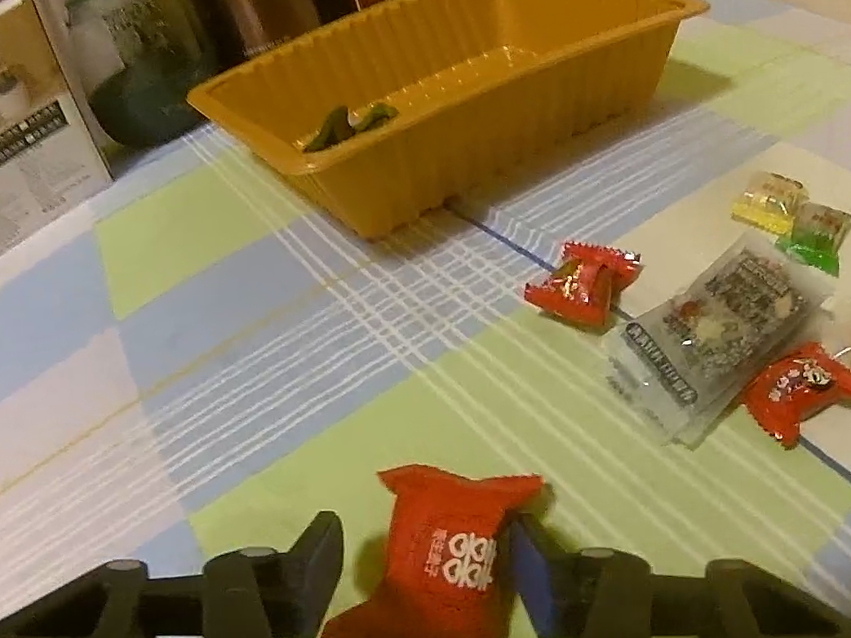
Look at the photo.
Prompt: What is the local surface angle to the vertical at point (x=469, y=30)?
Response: 14°.

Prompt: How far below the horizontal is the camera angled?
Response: 42°.

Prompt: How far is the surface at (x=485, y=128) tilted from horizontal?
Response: 72°.

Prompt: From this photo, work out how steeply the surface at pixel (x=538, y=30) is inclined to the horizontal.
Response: 78°.

